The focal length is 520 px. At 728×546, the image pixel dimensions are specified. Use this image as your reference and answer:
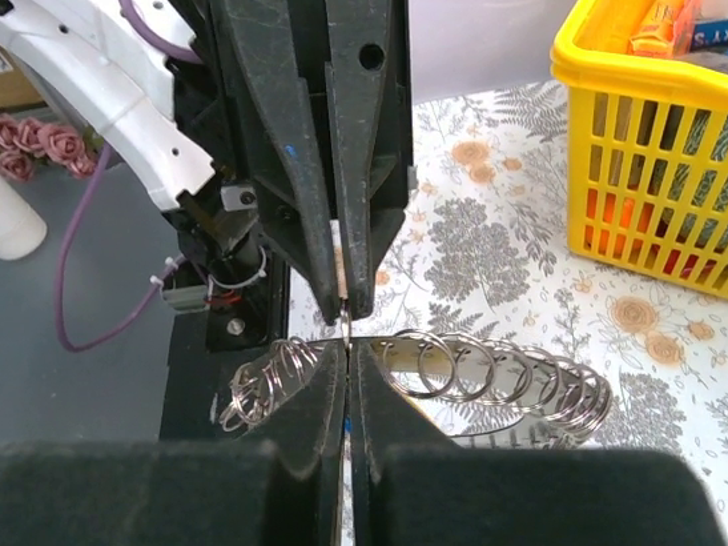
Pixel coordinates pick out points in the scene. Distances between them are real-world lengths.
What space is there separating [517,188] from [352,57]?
19.11 inches

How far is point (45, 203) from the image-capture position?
75.2cm

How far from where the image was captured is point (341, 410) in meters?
0.093

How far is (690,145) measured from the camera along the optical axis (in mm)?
366

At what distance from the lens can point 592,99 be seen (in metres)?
0.372

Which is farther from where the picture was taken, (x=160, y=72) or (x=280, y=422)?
(x=160, y=72)

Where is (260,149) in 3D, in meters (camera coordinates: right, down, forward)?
(-0.036, -0.043, 0.182)

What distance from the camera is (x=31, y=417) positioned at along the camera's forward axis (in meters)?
0.539

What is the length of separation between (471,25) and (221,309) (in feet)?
1.655

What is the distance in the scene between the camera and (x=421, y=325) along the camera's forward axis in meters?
0.523

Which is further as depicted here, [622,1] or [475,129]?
[475,129]

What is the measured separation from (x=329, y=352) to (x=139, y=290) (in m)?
0.554

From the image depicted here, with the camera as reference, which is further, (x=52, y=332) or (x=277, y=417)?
(x=52, y=332)

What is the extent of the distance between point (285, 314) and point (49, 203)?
17.51 inches

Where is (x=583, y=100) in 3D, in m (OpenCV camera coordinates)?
(0.157, -0.123, 0.378)

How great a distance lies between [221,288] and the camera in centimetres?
57.1

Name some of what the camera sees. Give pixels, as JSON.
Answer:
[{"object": "keyring", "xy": [502, 388]}]

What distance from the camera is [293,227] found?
18.8cm
